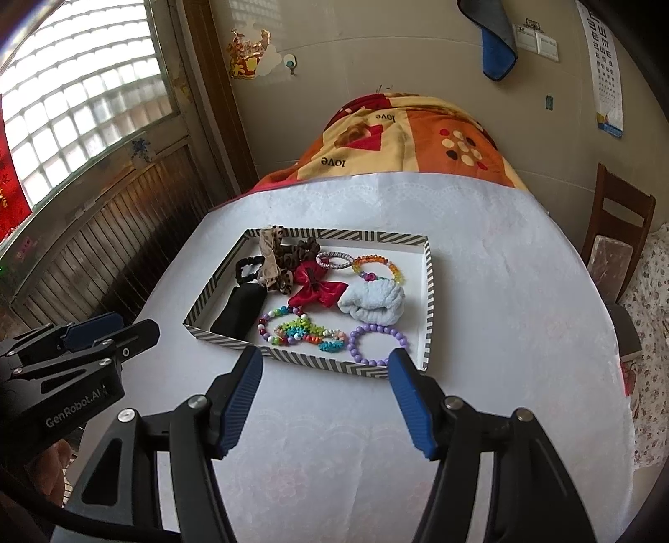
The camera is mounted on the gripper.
Is the 0.02 m finger gap wide enough to fit the pale blue scrunchie? -> No
Please state how far the striped tray at pixel (372, 242) has to travel left/right, up/down and forward/back, in directions relative to the camera, to get to the red bow at pixel (326, 293). Give it in m. -> left by 0.078, then down by 0.081, then back by 0.073
camera frame: the location of the red bow at pixel (326, 293) relative to the pale blue scrunchie at pixel (372, 302), as left/right, up/down, forward/back distances? Give it in m. -> left by 0.056, then up by 0.011, then forward by 0.036
